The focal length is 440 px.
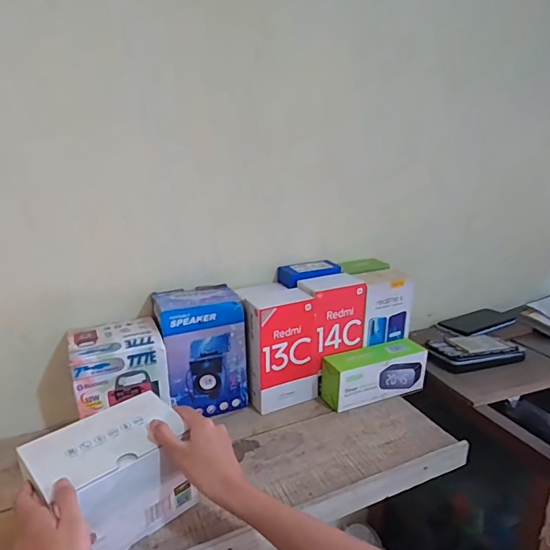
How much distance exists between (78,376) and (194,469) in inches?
8.72

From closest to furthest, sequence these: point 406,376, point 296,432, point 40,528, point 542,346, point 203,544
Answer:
point 40,528 < point 203,544 < point 296,432 < point 406,376 < point 542,346

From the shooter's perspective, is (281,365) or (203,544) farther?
(281,365)

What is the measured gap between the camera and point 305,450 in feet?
1.903

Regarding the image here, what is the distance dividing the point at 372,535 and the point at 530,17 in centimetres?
123.8

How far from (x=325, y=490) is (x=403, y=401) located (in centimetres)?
22.6

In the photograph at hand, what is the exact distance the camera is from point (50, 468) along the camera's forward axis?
0.400m

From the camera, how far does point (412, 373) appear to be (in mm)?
695

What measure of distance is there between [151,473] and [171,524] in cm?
7.7

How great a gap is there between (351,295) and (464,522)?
19.55 inches

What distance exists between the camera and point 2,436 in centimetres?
60.9

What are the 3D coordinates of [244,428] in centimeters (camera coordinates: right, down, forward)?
(-4.4, 22.2, 62.1)

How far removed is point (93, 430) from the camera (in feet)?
1.468

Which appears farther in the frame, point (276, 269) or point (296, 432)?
point (276, 269)

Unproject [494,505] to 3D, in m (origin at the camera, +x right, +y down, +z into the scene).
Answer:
(0.378, 0.398, 0.737)

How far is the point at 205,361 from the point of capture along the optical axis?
0.624 m

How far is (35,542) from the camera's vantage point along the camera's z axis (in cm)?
32.6

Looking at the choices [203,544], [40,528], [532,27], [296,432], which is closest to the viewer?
[40,528]

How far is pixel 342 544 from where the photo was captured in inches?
13.99

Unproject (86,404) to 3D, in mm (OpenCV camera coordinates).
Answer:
(-240, 165, 550)

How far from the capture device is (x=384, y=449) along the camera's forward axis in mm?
582

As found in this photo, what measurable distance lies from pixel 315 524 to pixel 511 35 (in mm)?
1273

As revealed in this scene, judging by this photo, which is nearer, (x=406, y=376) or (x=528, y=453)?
(x=528, y=453)
